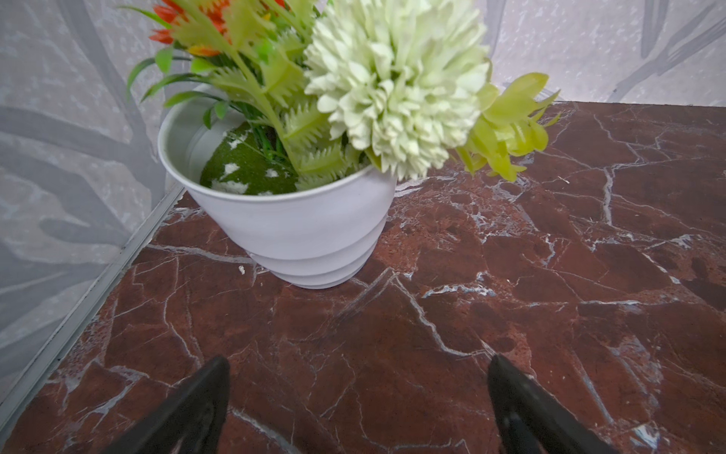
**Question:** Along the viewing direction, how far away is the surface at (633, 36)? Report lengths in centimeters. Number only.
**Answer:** 32.5

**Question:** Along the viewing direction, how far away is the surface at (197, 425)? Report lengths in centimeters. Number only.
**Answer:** 7.9

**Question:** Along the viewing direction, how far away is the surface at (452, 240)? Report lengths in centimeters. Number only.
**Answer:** 22.4

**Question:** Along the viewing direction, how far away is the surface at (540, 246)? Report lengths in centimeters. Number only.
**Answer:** 21.8

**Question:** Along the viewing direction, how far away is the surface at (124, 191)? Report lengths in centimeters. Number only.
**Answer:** 28.8

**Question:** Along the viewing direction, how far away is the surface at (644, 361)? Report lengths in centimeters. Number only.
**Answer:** 16.4

